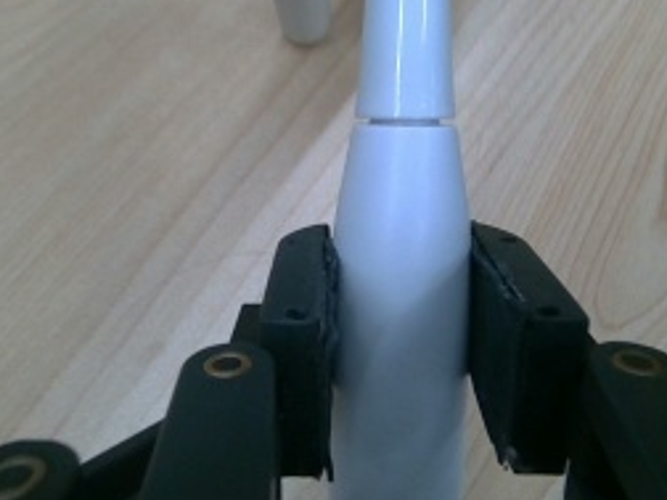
Prompt: For this image, determine the depth of the surface at (422, 429). A rough figure will do.
Response: 0.10 m

Prompt: Find which of the toothbrush located at (403, 271) and the surface at (138, 223) lies farther from the camera.
Response: the surface at (138, 223)

Prompt: Range to the surface at (411, 255)? A rough figure will do.
Response: 0.09 m

Prompt: Find the depth of the surface at (46, 416). A rough figure will do.
Response: 0.18 m

Prompt: Need depth of the surface at (154, 395) from the camera. A rough figure will do.
Response: 0.18 m

Prompt: Find the distance between the surface at (377, 382) and the camera. A rough figure will do.
Response: 0.09 m

Prompt: Quick sanity check: the surface at (385, 390) more than 0.19 m out from the camera? Yes or no?
Response: no

Prompt: What's the distance between the toothbrush located at (403, 271) and the surface at (154, 395)? A rough figure will do.
Response: 0.12 m

